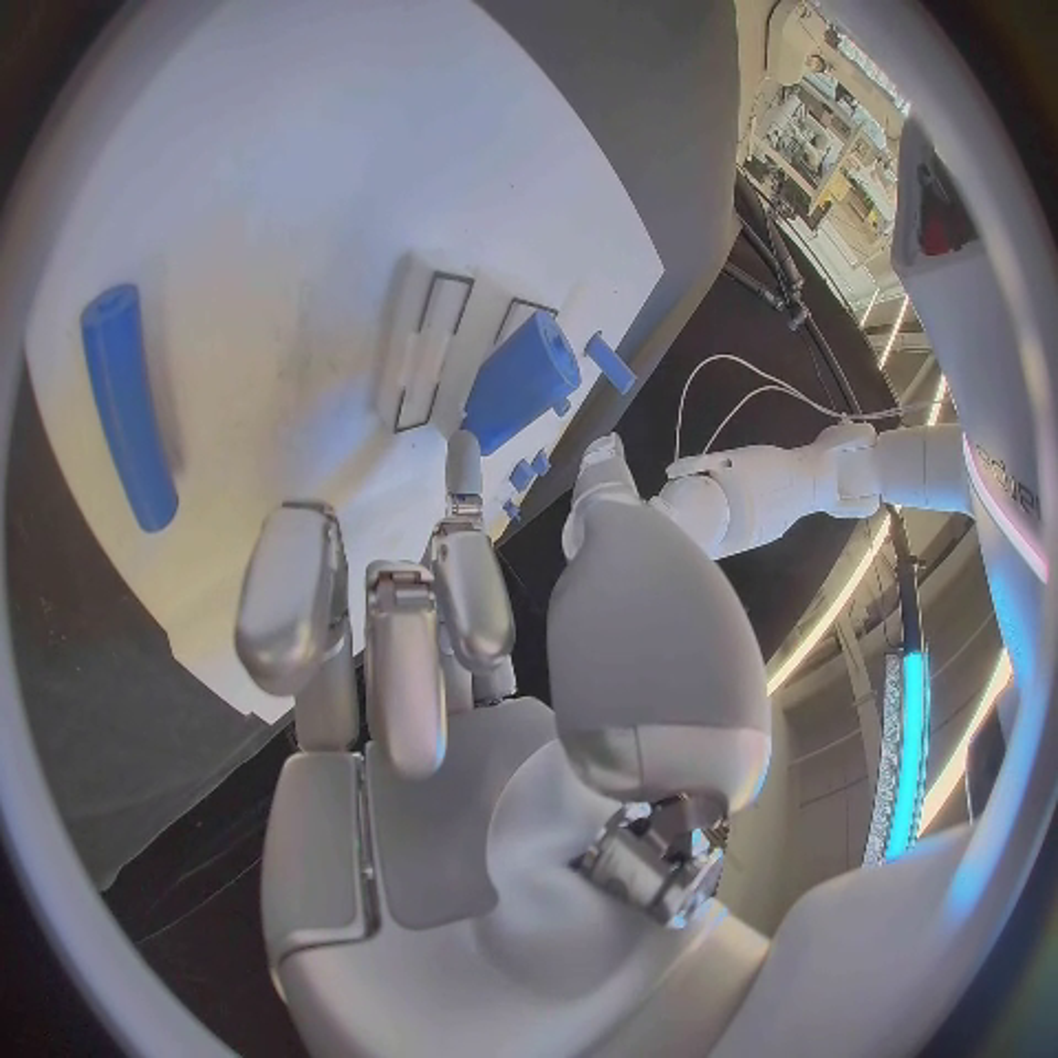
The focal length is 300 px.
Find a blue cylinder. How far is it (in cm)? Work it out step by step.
Location: (534, 373)
Edge pixels: (492, 356), (541, 412)
Size in pixels = √((541 - 492)² + (412 - 356)²) = 74 px
Actual size ≈ 3.0 cm
Depth = focal length · actual size / size in pixels = 300 · 3.0 / 74 = 12.2 cm
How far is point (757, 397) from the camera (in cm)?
53.9
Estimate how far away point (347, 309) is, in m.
0.074
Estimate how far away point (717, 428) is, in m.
0.608
